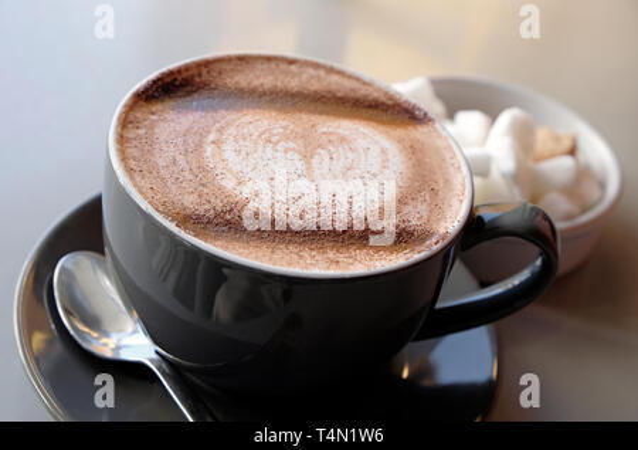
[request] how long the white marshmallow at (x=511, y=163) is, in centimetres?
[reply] 2.5
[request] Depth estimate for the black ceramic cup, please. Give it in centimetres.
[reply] 28.9
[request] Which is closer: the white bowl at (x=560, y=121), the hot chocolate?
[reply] hot chocolate
